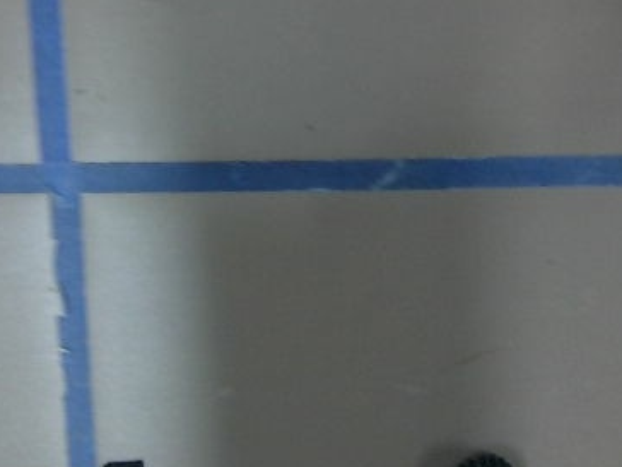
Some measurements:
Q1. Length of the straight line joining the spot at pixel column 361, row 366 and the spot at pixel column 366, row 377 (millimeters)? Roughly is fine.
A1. 4 mm.

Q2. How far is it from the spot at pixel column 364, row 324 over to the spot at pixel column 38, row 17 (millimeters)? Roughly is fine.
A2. 140 mm.

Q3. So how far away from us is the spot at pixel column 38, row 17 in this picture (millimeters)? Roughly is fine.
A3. 241 mm.

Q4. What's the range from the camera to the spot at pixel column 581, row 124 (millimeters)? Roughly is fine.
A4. 240 mm.

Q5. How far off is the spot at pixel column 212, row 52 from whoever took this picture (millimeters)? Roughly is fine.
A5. 240 mm.

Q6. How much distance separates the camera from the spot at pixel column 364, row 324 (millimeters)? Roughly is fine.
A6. 261 mm.

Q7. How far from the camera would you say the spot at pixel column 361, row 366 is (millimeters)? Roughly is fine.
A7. 264 mm.

